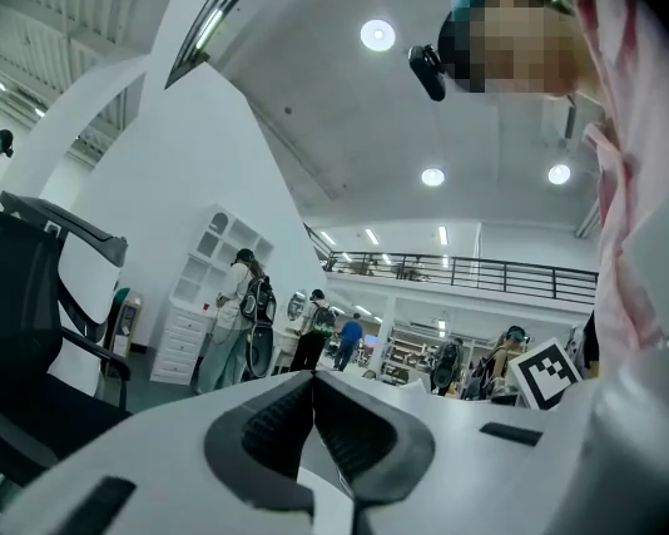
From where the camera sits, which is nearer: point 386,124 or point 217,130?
point 217,130

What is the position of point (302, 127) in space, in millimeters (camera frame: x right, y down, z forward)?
(-825, -4140, 4807)

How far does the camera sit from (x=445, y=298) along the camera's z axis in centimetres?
416.1

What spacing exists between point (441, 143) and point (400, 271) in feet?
12.087

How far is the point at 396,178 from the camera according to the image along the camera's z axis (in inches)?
221.69

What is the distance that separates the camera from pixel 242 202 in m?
2.213

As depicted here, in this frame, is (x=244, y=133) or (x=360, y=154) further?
(x=360, y=154)

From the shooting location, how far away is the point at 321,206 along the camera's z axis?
7826 millimetres

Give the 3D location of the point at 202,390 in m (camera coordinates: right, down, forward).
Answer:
(-1.209, 1.151, 1.290)

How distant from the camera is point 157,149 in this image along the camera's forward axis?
4.243 ft

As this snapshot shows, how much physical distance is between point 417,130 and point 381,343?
5.422 metres

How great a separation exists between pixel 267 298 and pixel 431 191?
606.9 cm

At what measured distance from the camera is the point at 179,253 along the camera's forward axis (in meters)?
1.633

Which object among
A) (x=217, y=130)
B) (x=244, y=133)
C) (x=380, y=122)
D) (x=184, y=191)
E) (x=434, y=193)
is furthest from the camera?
(x=434, y=193)

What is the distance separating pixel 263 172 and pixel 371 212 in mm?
5106

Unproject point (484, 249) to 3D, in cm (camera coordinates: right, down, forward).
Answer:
(442.1, -56.0, 491.5)

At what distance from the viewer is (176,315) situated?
4.057ft

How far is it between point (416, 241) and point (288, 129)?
19.851ft

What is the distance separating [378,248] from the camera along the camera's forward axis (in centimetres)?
863.4

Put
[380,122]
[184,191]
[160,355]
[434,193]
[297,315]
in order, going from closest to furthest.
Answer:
[160,355]
[184,191]
[297,315]
[380,122]
[434,193]

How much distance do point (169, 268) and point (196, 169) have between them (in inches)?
45.86

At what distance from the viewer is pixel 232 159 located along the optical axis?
80.02 inches

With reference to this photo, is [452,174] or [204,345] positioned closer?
[204,345]
